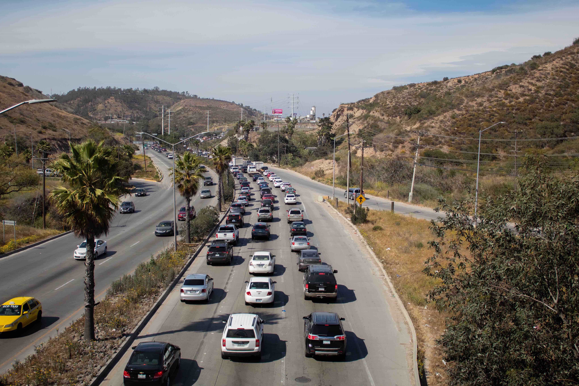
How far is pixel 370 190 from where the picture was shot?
67750 mm

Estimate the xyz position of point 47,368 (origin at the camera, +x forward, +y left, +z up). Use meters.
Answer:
(12.80, 7.49, -5.44)

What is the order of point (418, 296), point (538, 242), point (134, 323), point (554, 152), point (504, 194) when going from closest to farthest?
1. point (538, 242)
2. point (504, 194)
3. point (134, 323)
4. point (418, 296)
5. point (554, 152)

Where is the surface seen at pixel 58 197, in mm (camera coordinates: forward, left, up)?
(14891, 8299, -179)

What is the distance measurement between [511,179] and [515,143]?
48.2ft

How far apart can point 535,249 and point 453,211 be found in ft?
12.3

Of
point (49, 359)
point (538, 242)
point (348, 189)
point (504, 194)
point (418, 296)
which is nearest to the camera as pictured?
point (538, 242)

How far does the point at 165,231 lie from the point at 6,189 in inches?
758

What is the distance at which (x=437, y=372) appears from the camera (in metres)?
14.1

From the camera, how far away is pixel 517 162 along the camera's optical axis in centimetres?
5869

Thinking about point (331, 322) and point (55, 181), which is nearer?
point (331, 322)

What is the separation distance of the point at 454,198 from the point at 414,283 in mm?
33700

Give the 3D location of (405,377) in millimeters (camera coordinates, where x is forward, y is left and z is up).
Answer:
(13336, -3742, -5956)

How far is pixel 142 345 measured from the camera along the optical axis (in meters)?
12.7

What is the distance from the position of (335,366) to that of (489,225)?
688cm

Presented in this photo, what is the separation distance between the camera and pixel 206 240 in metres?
35.1

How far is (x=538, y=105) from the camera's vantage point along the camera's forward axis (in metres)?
79.8

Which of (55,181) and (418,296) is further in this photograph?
(55,181)

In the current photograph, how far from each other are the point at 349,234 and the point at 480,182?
2635cm

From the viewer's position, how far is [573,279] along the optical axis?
29.2ft

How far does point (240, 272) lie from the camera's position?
2600cm

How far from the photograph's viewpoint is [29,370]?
12656 mm

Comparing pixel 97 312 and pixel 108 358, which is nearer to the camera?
pixel 108 358
